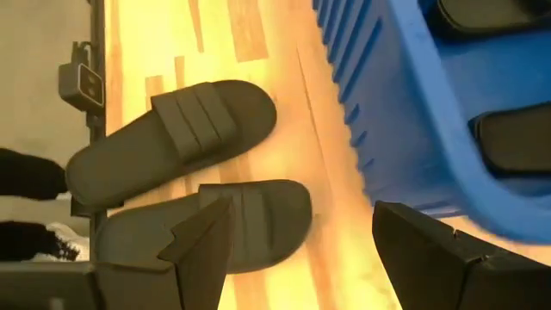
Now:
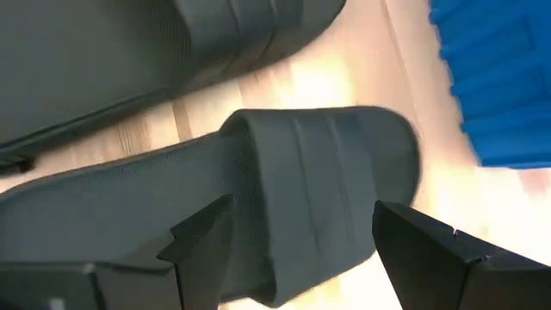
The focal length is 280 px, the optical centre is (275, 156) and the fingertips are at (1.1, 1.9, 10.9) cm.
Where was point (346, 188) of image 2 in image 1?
[249, 222]
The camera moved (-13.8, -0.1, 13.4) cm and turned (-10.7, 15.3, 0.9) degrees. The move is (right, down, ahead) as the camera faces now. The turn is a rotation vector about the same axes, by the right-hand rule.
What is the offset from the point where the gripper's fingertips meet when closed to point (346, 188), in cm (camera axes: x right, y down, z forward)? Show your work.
Match in image 1: (249, 222)
Lens distortion: small
With the camera's turn undone = (249, 222) rotated by (10.7, -15.3, -0.9) degrees = (172, 172)
Shift in x = 172 - 346 = -174 px
Pixels from centre = 172 - 275 = -103 px
Depth = (focal length · move right - pixels from centre · move ahead) / shift = (280 · (-13.8) - (-103) · 13.4) / (-174) = (-3864 - (-1380.2)) / (-174) = -2483.8 / (-174) = 14.3 cm
Right of the camera = (x - centre x) · depth / focal length = (346 - 275) · 14.3 / 280 = 3.6 cm
Down from the camera = (y - centre y) · depth / focal length = (188 - 156) · 14.3 / 280 = 1.6 cm
From the fingertips = (right, down, depth) - fingertips = (3.6, 1.6, 14.3) - (1.1, 1.9, 10.9) = (2.5, -0.3, 3.4) cm
Is that point where the fingertips would close? no
